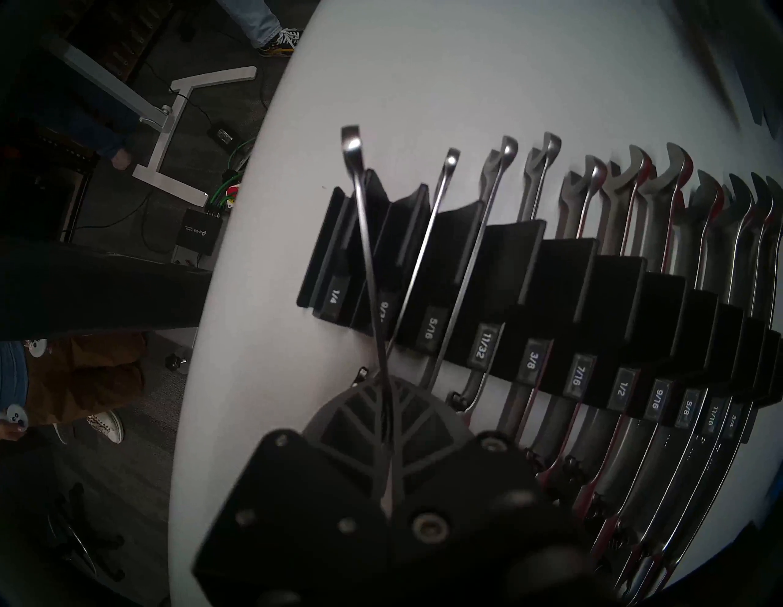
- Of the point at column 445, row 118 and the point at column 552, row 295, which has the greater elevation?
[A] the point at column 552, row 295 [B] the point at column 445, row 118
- A
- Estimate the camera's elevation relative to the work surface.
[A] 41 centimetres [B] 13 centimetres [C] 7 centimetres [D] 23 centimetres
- B
